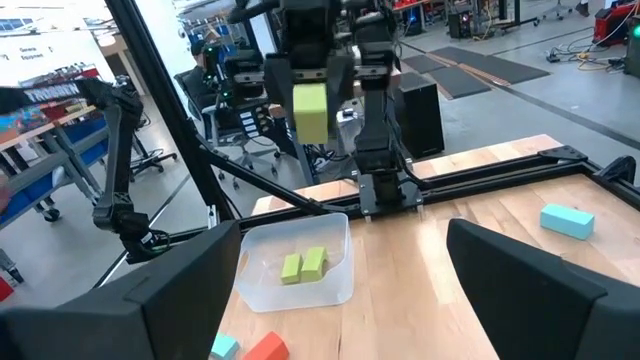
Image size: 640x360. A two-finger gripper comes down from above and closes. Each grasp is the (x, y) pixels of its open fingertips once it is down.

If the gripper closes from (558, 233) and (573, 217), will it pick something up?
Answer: Yes

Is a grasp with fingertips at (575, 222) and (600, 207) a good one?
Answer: No

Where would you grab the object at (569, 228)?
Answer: [[532, 222], [601, 230]]

